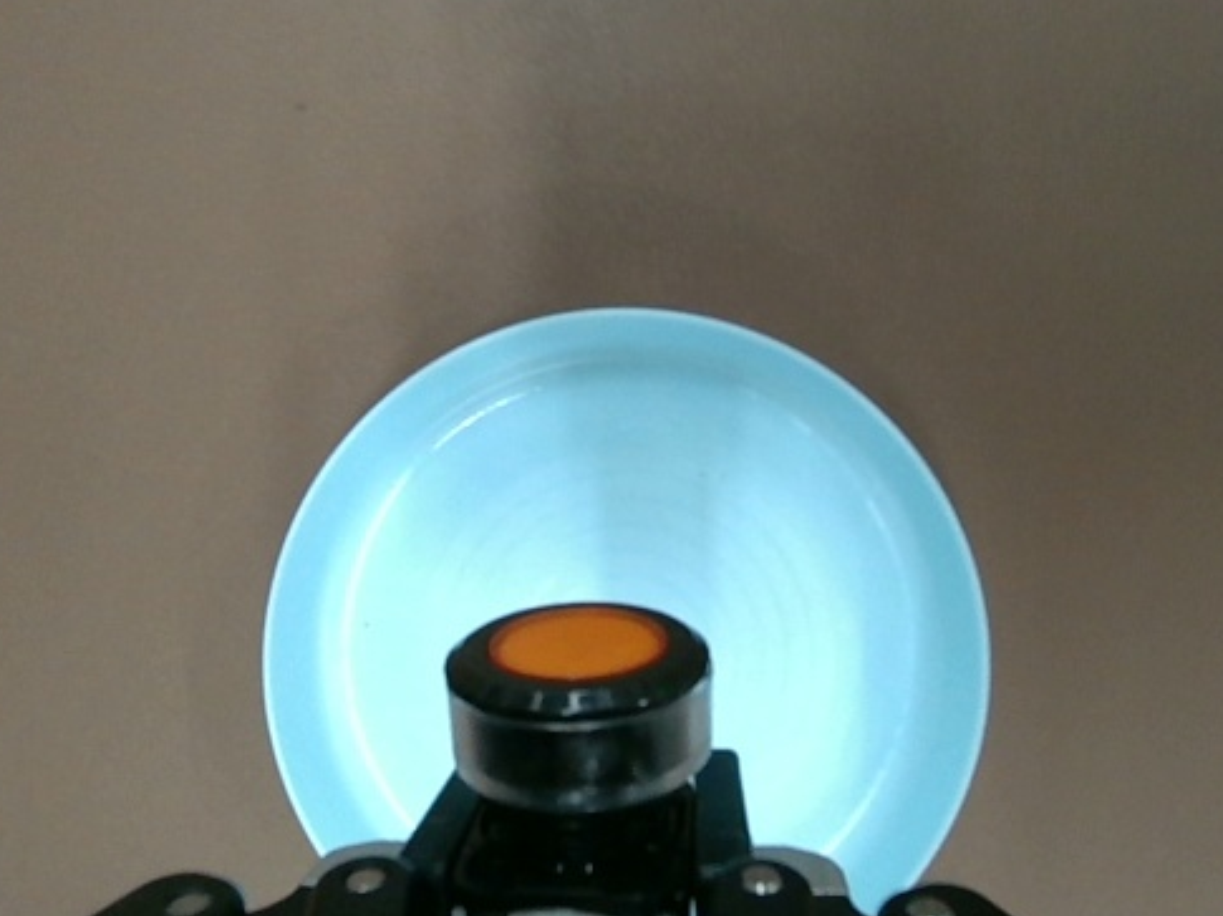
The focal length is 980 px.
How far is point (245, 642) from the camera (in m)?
0.267
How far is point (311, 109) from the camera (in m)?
0.258
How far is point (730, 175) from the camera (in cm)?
26.0
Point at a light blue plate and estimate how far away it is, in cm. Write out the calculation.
Pixel: (656, 458)
Endpoints: (280, 559), (985, 634)
Apparent size = sqrt((985 - 280)**2 + (634 - 559)**2) = 709 px
Real size ~ 18.1 cm
Distance from the camera = focal length * real size / apparent size = 980 * 18.1 / 709 = 25.0 cm
